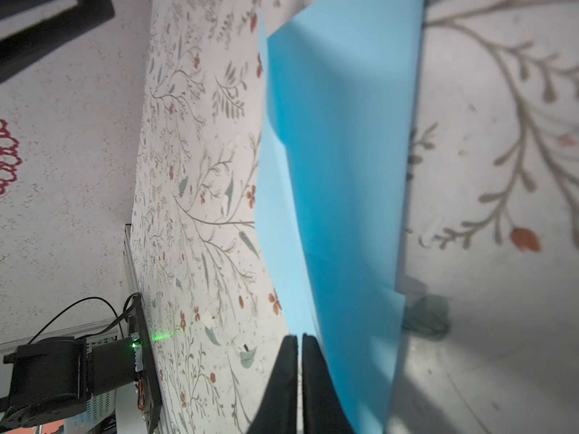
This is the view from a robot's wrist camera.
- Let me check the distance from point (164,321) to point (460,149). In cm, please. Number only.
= 36.4
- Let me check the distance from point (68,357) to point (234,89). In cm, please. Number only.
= 37.9
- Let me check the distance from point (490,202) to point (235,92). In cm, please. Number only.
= 16.8
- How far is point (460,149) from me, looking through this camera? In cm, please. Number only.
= 6.9
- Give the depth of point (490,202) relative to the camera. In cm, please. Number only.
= 6.4
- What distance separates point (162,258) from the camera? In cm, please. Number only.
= 33.6
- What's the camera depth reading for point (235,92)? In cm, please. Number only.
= 17.7
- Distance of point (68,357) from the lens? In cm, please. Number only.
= 32.5
